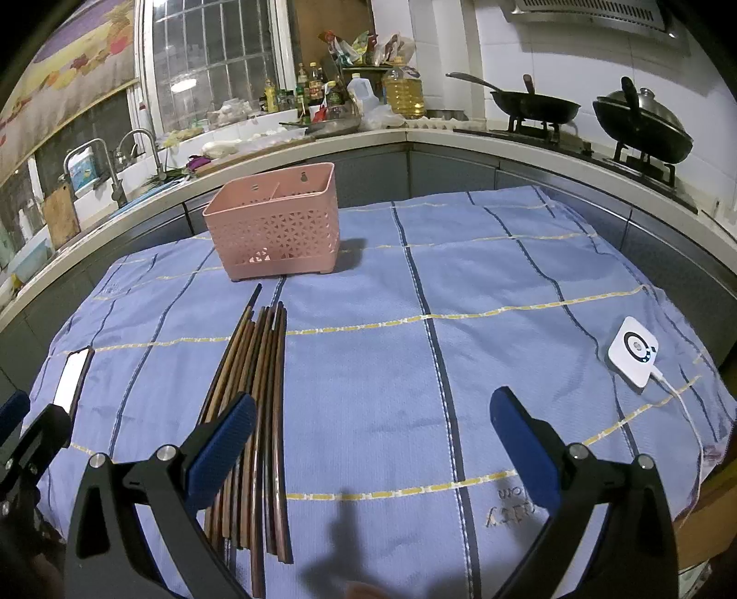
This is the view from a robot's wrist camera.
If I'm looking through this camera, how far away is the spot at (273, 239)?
In camera coordinates, the spot at (273, 239) has a depth of 31.4 centimetres.
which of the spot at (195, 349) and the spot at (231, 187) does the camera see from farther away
Seen from the camera, of the spot at (195, 349) and the spot at (231, 187) the further one is the spot at (231, 187).
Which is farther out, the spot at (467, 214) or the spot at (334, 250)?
Ranking the spot at (467, 214) and the spot at (334, 250) by depth, the farther comes out as the spot at (467, 214).
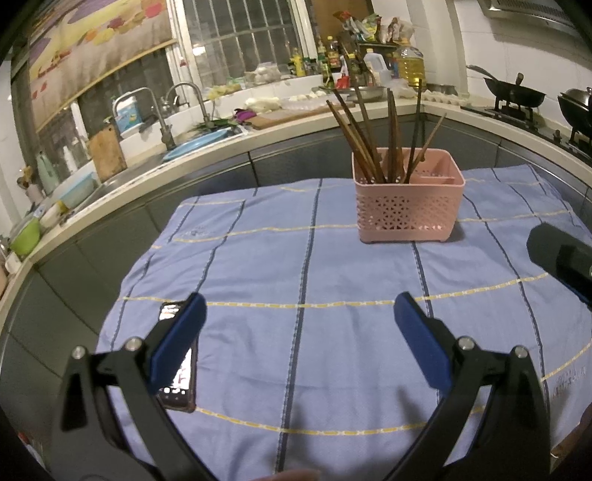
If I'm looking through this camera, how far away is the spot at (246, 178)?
In camera coordinates, the spot at (246, 178) has a depth of 67.6 centimetres.
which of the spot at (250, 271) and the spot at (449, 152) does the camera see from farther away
Seen from the camera, of the spot at (250, 271) and the spot at (449, 152) the further one is the spot at (449, 152).
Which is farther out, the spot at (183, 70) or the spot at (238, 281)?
Ranking the spot at (183, 70) and the spot at (238, 281) by depth, the farther comes out as the spot at (183, 70).
